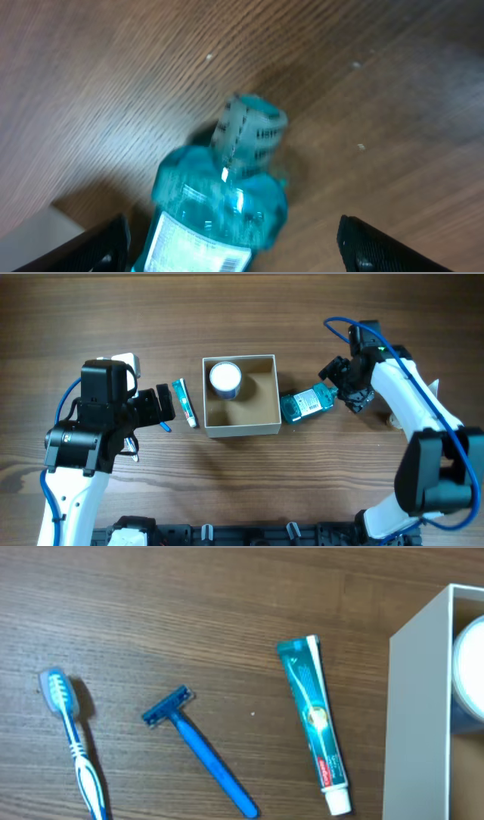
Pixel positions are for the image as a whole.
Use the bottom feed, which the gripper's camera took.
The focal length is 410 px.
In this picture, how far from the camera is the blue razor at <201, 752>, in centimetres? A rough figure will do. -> Approximately 31 centimetres.
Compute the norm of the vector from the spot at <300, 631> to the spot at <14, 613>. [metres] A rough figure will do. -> Approximately 0.22 metres.
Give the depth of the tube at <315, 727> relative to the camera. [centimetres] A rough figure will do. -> Approximately 31 centimetres.
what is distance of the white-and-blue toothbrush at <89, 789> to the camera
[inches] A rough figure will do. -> Approximately 12 inches.
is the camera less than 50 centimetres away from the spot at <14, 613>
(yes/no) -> Yes.
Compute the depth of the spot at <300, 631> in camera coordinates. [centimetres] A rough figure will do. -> Approximately 35 centimetres.
